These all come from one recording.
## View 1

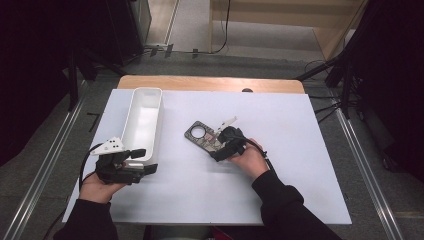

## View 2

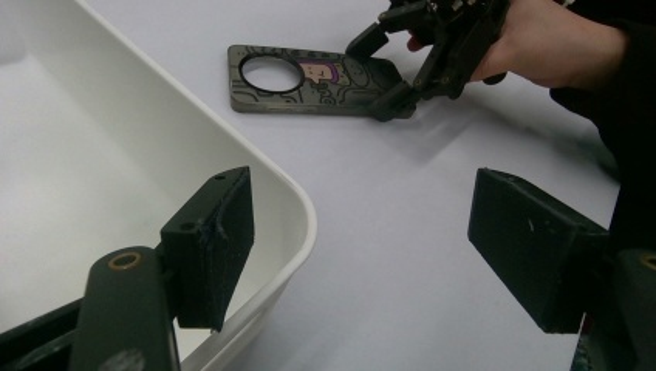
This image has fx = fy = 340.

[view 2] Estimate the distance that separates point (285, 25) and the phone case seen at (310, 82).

~4 inches

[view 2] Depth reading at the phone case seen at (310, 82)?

~11 inches

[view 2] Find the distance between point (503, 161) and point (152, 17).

~14 inches

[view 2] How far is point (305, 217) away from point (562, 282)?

~3 inches

